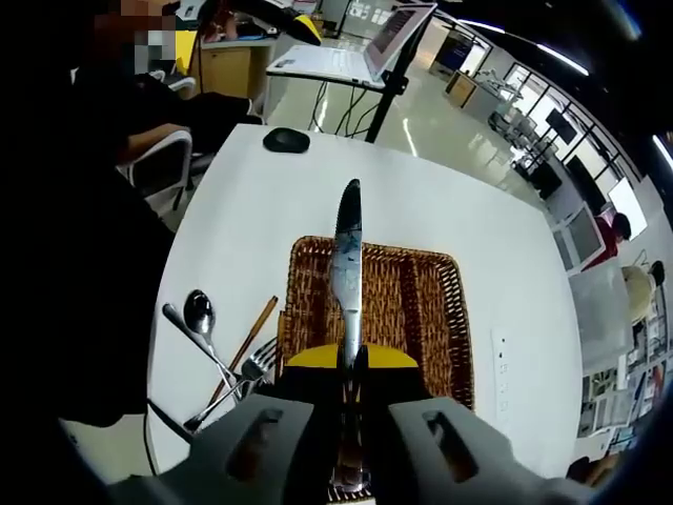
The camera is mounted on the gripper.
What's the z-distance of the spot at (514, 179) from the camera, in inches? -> 109.7
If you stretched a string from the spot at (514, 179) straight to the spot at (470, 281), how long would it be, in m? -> 3.644
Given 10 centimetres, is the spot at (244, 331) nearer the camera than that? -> nope
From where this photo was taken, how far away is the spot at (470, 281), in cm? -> 39.1
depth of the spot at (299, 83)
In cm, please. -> 234.9
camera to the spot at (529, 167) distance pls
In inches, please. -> 120.4
